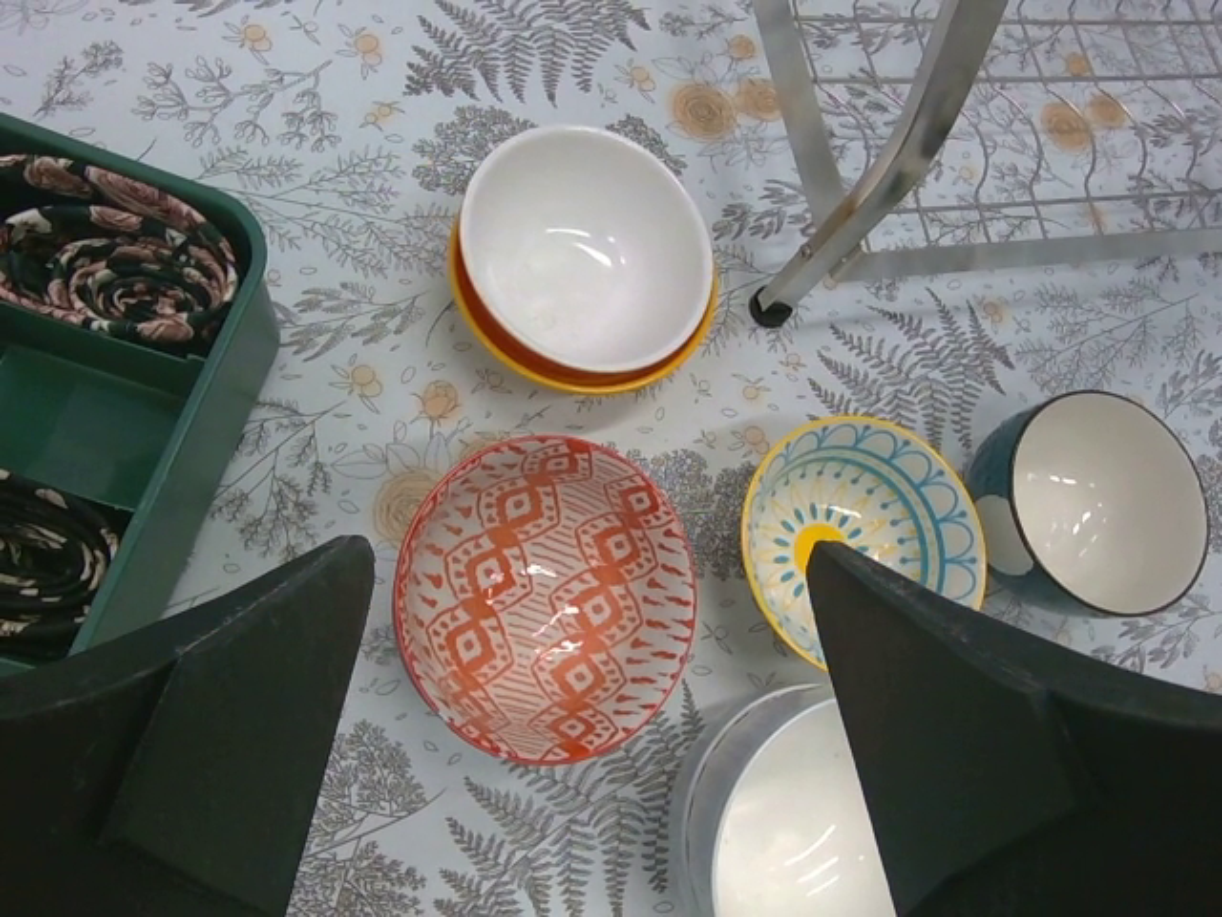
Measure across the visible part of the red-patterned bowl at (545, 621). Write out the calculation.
Real size ≈ 11.6 cm
Opposite edges: (545, 436), (545, 765)
Apparent size = 765 - 436 = 329 px
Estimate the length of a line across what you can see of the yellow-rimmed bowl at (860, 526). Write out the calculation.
Real size ≈ 11.0 cm
Opposite edges: (747, 575), (963, 486)
Apparent size = sqrt((963 - 747)^2 + (575 - 486)^2) = 234 px
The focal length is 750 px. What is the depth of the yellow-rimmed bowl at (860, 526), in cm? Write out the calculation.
Distance = focal length * real size / apparent size = 750 * 11.0 / 234 = 35.3 cm
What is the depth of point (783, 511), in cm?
37.7
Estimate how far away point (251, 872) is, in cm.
9.9
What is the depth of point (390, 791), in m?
0.323
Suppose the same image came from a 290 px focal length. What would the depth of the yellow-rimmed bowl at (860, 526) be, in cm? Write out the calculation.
Distance = focal length * real size / apparent size = 290 * 11.0 / 234 = 13.6 cm
